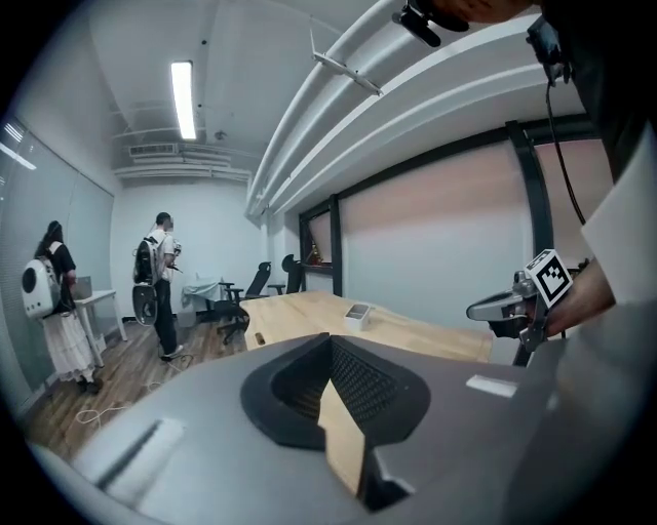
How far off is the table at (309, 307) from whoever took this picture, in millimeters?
1048mm.
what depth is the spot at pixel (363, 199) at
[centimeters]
150.1cm.
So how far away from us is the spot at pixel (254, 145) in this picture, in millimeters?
2438mm.
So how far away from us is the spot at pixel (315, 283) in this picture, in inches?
96.0in.
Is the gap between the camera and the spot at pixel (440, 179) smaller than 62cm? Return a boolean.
False
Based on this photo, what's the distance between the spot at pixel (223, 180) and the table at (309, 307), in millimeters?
3423mm.
